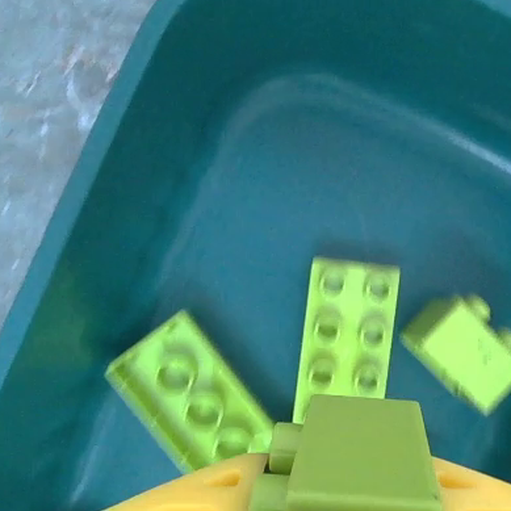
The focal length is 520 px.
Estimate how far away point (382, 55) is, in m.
0.167
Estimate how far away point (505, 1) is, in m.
0.130
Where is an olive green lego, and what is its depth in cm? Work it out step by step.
Location: (360, 480)
Endpoints: (251, 499), (440, 499)
Apparent size = 440 − 251 = 189 px
Real size ≈ 2.6 cm
Distance = focal length × real size / apparent size = 520 × 2.6 / 189 = 7.2 cm
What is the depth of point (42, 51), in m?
0.182
